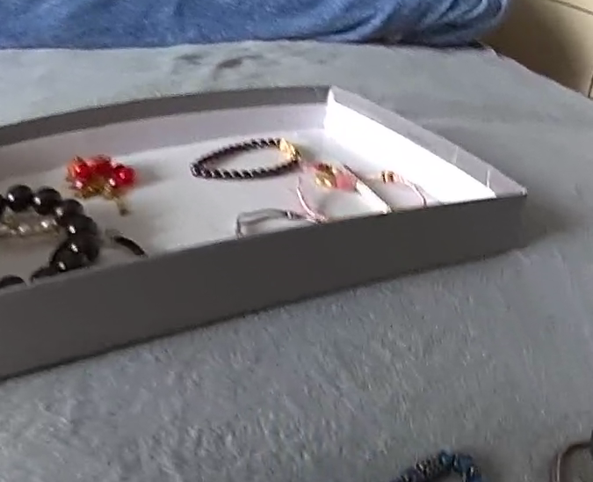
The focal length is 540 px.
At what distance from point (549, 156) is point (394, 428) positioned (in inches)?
16.54

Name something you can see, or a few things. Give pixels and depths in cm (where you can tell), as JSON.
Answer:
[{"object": "dark bead bracelet", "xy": [245, 157]}, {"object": "black bead bracelet", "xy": [8, 250]}, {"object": "grey tray", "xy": [219, 303], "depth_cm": 19.8}, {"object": "red brooch", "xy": [100, 175], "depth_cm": 30.0}]

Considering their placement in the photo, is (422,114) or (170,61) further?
(170,61)

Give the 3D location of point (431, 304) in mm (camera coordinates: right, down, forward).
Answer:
(60, 26, 236)

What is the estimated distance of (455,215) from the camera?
0.247m

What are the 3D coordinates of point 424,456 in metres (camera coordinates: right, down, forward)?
(0.043, 0.067, 0.160)

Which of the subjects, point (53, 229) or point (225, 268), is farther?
point (53, 229)

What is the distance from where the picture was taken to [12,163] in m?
0.304

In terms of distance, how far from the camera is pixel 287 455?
0.155 m

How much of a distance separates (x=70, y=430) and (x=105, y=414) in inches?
0.50

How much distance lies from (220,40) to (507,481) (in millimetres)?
873

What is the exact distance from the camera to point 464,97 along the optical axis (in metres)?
0.651

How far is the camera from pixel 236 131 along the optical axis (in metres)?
0.383

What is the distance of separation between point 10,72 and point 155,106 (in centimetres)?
36.3

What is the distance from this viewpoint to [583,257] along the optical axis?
308 mm

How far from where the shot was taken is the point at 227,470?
0.481ft

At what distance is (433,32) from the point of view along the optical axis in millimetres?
989
